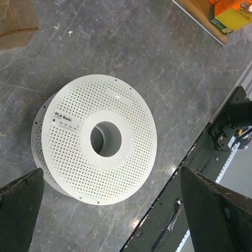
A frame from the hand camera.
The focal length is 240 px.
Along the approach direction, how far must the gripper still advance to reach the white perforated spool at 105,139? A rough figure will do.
19 cm
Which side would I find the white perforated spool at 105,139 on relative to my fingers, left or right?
left
